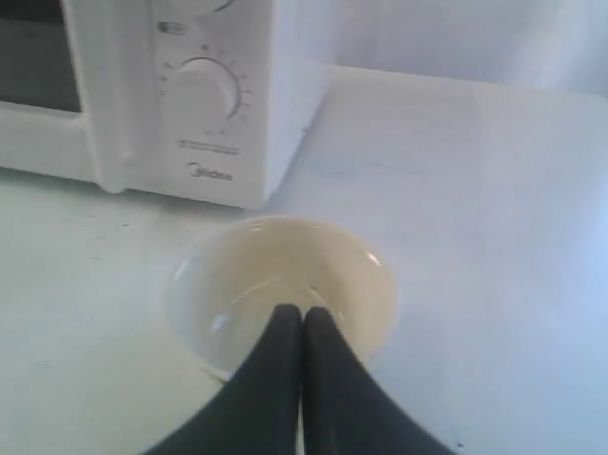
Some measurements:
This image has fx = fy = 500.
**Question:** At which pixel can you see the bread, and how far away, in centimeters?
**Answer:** I can't spot any bread.

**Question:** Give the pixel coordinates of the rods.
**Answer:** I can't see the rods here.

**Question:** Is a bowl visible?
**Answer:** yes

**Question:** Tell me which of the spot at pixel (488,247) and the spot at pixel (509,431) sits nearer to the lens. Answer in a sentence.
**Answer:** Between the spot at pixel (488,247) and the spot at pixel (509,431), the one closer to the camera is the spot at pixel (509,431).

